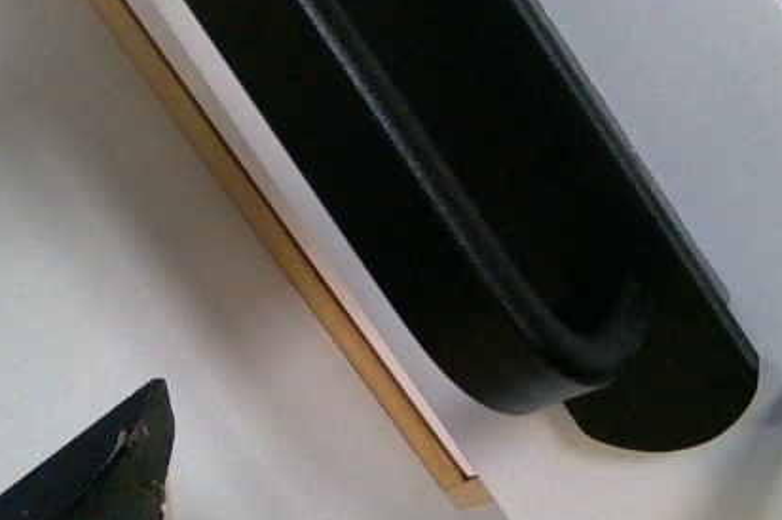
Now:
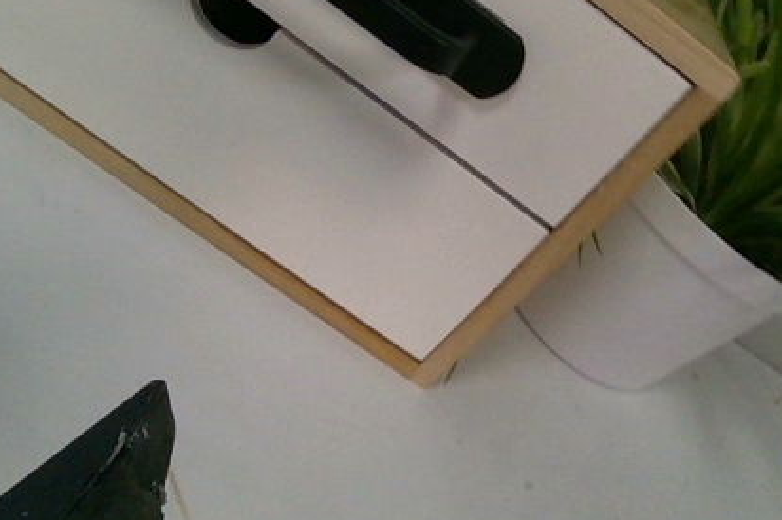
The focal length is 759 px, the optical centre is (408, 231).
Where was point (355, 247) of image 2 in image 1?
hidden
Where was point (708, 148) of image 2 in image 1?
out of view
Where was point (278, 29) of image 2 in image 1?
hidden
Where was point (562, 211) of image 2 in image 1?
hidden
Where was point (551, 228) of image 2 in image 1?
hidden
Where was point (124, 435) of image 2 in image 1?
on the gripper
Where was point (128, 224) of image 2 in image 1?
[200, 203]
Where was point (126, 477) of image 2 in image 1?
on the gripper
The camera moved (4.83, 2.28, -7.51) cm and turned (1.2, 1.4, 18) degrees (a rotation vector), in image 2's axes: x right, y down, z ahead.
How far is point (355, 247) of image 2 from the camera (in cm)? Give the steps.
In image 1: hidden, so can't triangulate
Estimated depth ≈ 34.4 cm
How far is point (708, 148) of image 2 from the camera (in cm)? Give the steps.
In image 1: out of view, so can't triangulate
Estimated depth ≈ 42.2 cm
